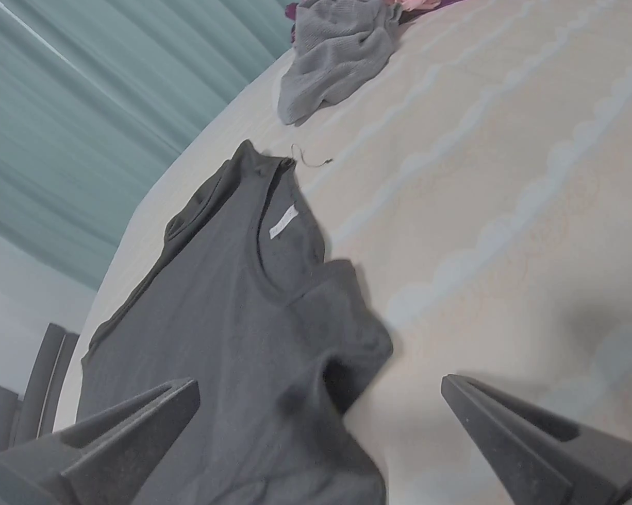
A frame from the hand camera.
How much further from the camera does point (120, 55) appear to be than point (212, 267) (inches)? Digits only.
28.8
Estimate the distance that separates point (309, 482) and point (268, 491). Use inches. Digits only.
1.1
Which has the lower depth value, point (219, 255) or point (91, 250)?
point (219, 255)
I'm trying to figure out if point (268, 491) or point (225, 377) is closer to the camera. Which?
point (268, 491)
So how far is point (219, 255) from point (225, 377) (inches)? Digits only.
5.6
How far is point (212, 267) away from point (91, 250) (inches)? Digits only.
91.3
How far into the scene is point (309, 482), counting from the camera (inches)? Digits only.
4.0
